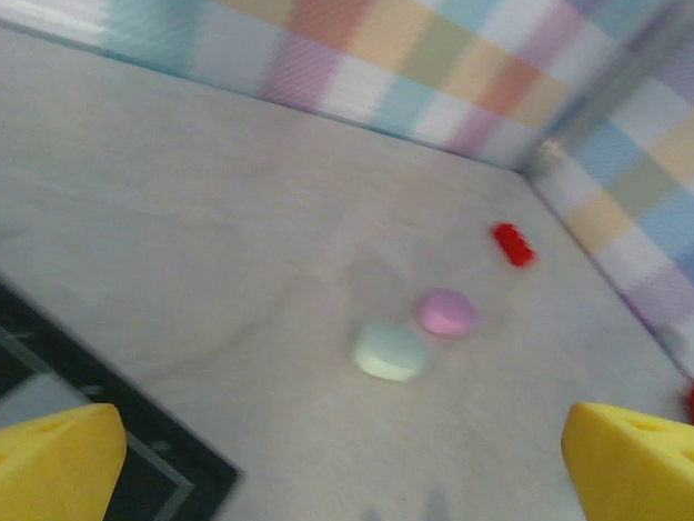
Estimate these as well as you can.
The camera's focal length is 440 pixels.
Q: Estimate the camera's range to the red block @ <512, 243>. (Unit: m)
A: 0.587
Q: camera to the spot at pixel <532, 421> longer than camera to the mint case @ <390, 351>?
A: Yes
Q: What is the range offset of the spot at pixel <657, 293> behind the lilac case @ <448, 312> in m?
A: 0.340
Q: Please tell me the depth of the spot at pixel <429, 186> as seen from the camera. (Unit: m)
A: 0.610
